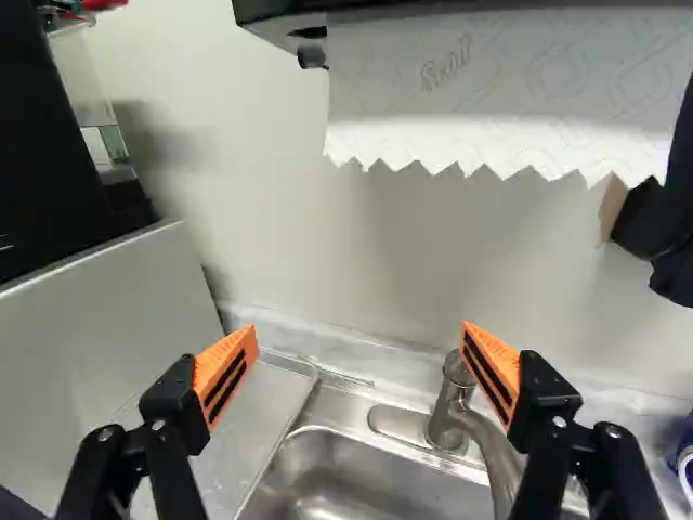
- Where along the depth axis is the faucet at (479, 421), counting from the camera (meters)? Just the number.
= 0.283
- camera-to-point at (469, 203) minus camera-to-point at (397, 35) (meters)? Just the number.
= 0.204
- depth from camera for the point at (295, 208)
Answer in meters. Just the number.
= 0.439
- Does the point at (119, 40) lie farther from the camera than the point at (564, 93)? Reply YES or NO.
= YES
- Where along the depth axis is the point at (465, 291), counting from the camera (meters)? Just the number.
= 0.414
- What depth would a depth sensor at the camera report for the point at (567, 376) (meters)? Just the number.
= 0.425
